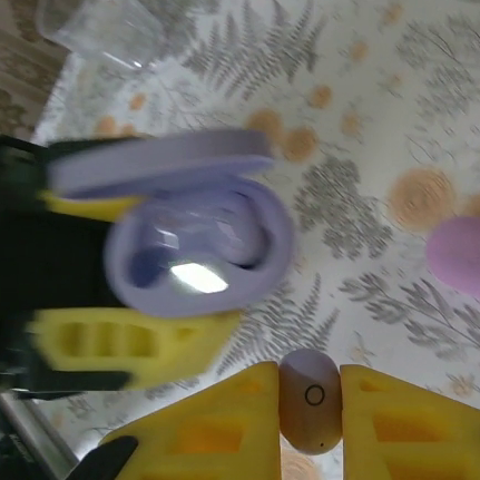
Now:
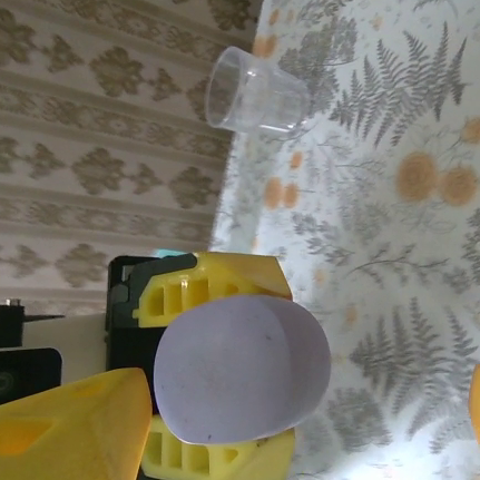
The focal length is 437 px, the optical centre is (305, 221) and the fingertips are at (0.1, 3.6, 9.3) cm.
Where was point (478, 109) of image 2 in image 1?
[326, 79]
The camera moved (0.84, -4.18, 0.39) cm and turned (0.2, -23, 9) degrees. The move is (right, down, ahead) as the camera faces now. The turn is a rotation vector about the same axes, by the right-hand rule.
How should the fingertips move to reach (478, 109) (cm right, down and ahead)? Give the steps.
Match in image 1: (326, 79)
Lens distortion: small
Corrected for the turn = (326, 79) rotated by (-0.2, 23, -9) degrees = (489, 51)
Shift in y = 51 − 109 = -58 px
Pixels from centre = 51 − 221 = -170 px
Depth = (focal length × move down − pixels from centre × move ahead) / shift = (437 × (-4.18) − (-170) × 0.39) / (-58) = (-1826.66 − (-66.3)) / (-58) = -1760.36 / (-58) = 30.4 cm
Right of the camera = (x − centre x) × depth / focal length = (478 − 305) × 30.4 / 437 = 12.0 cm
Down from the camera = (y − centre y) × depth / focal length = (109 − 221) × 30.4 / 437 = -7.8 cm
Offset = (right, down, depth) − fingertips = (12.0, -7.8, 30.4) − (0.1, 3.6, 9.3) = (11.9, -11.4, 21.1) cm
If I closed now, would that point be between the fingertips? no
